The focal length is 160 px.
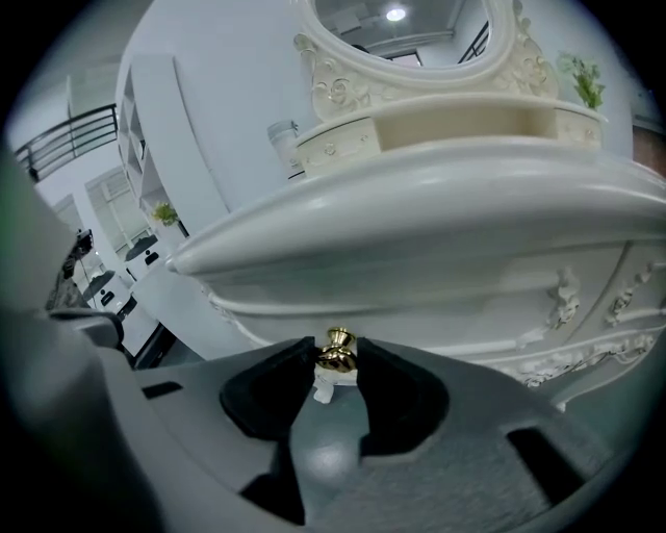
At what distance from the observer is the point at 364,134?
0.241m

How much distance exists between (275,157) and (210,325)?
0.787 m

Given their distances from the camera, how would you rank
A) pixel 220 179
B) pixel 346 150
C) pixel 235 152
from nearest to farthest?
pixel 346 150 < pixel 235 152 < pixel 220 179

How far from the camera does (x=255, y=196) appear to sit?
0.603 m

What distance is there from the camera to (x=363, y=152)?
0.855 ft

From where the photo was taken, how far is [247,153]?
0.486 m

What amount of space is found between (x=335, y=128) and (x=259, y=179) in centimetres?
43.2

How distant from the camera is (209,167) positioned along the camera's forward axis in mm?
585

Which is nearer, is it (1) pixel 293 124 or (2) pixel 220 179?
(1) pixel 293 124

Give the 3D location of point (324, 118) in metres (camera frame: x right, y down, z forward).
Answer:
(-0.027, -0.370, 0.318)

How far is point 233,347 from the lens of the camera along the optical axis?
69.1 centimetres

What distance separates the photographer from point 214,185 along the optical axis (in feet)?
2.101

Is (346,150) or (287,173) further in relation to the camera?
(287,173)

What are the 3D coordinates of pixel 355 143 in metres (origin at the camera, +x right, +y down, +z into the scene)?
(0.039, -0.224, 0.252)

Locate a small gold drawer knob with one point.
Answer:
(336, 350)

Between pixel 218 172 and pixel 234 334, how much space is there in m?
0.833

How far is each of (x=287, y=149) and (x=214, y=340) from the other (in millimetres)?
870

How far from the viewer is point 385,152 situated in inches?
10.59
